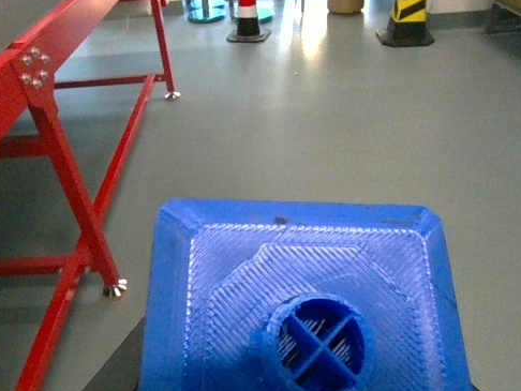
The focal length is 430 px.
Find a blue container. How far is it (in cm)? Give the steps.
Pixel: (302, 333)
Opposite edges: (146, 327), (459, 327)
Size in the image = 459 − 146 = 313 px
Actual size ≈ 4.7 cm
Depth = focal length × actual size ÷ size in the image = 430 × 4.7 ÷ 313 = 6.5 cm
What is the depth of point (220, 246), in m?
0.066
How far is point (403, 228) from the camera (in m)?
0.068
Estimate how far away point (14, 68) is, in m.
0.829
